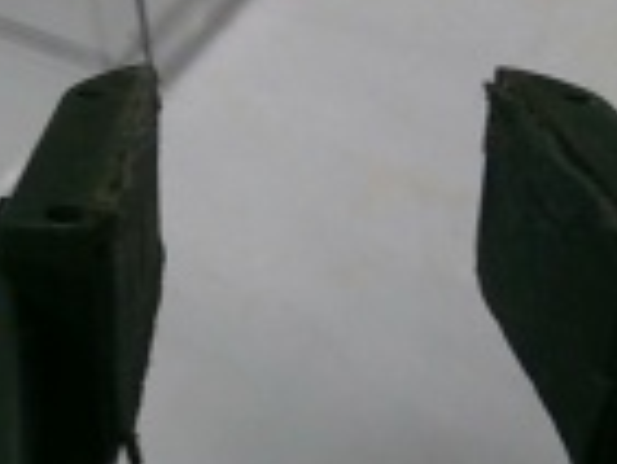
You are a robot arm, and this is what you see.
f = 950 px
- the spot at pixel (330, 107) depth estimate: 216 millimeters
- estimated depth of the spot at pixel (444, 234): 193 millimeters
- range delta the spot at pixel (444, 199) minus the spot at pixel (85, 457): 120 millimeters
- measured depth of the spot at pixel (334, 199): 199 millimeters
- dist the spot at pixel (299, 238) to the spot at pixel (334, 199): 13 millimeters
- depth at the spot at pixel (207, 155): 207 millimeters
